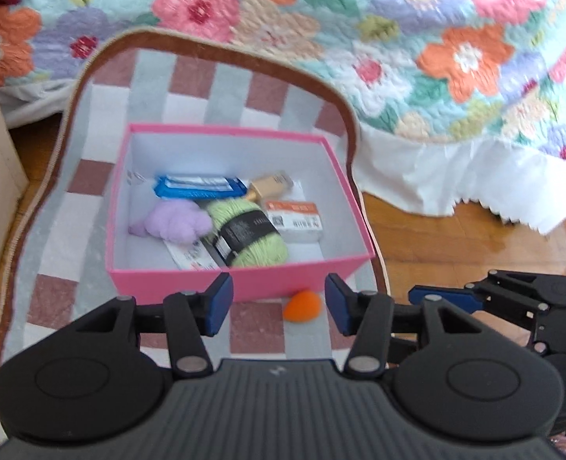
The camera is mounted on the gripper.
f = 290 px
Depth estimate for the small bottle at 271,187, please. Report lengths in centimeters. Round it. around 44 cm
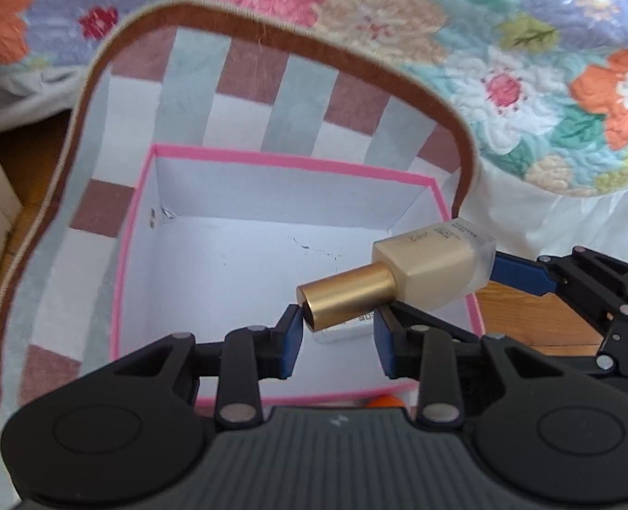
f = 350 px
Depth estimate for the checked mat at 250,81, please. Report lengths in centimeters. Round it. around 36 cm
